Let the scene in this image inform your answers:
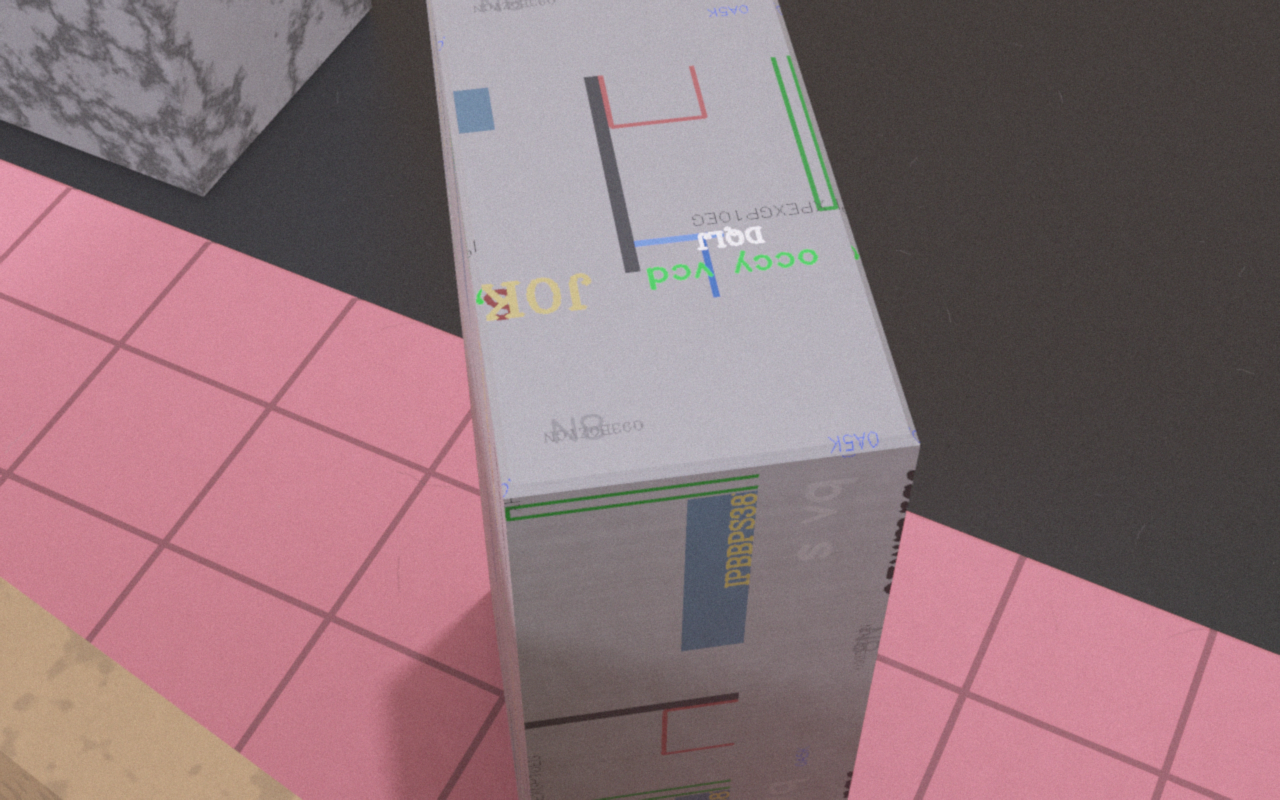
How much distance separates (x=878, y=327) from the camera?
0.176 m

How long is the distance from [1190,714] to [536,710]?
0.181 m

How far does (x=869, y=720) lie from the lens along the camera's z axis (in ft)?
1.097

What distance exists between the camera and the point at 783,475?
0.168m

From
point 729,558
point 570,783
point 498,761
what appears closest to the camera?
point 729,558

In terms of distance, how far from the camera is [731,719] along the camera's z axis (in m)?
0.202

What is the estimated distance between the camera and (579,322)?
0.175m

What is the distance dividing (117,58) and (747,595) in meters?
1.358

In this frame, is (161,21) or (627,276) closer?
(627,276)

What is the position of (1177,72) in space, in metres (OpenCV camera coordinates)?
(0.473, -0.288, 1.636)

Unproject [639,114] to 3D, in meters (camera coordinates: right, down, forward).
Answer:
(0.000, -0.030, 0.193)

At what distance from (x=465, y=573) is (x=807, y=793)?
14.4 centimetres

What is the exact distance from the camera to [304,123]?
5.220 ft

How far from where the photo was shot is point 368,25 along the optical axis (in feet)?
5.480

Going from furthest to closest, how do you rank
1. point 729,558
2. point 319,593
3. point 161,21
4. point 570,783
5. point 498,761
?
point 161,21
point 319,593
point 498,761
point 570,783
point 729,558

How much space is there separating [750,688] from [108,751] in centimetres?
7.7

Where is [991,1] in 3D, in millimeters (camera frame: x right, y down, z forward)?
(320, -363, 1695)

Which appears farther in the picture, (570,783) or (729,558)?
(570,783)

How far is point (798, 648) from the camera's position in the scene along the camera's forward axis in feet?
0.632

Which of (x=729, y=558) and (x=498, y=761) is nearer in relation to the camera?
(x=729, y=558)

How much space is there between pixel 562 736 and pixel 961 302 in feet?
4.266

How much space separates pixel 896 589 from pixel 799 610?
169 mm

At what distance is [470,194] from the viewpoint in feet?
0.610
